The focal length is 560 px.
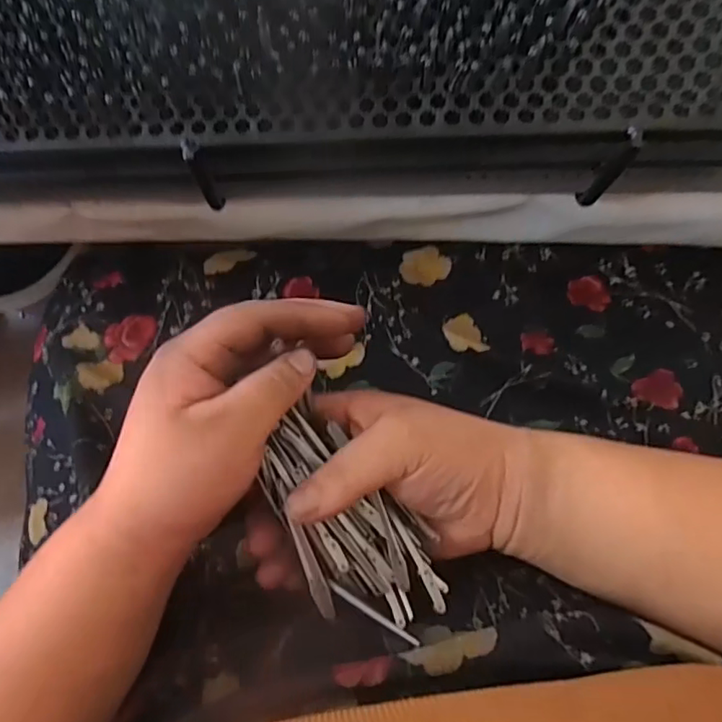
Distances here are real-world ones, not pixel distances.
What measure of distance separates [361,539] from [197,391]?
0.102 m

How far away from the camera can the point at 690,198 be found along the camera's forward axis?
365 mm

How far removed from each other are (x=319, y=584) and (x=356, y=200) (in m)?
0.236

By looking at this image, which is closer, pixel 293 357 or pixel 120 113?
pixel 293 357

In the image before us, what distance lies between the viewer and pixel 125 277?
0.419m

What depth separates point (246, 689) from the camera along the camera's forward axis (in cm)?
24.0

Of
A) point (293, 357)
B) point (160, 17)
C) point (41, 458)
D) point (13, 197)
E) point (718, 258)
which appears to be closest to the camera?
point (293, 357)

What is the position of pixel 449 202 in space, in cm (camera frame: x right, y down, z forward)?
(5.1, -9.7, 36.8)

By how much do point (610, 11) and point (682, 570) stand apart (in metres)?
0.266

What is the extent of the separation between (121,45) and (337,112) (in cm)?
11.8

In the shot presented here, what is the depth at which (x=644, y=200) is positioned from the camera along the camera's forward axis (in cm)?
36.7

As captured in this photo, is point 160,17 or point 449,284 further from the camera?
point 449,284

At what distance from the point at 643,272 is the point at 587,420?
4.51 inches

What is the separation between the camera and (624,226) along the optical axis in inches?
14.82

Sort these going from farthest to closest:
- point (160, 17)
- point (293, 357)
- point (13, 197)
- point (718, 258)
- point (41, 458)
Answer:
point (718, 258) > point (41, 458) > point (13, 197) > point (160, 17) > point (293, 357)

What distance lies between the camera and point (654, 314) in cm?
40.4

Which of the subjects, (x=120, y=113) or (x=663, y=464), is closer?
(x=663, y=464)

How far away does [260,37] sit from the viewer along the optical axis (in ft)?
0.948

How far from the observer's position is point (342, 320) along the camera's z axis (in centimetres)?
26.8

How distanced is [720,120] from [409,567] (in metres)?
0.257

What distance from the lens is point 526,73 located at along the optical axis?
0.300 m

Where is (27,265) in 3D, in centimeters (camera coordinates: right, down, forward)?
(-41.7, -11.7, 64.9)

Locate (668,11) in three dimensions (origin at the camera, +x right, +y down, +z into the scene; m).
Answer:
(0.146, -0.169, 0.309)
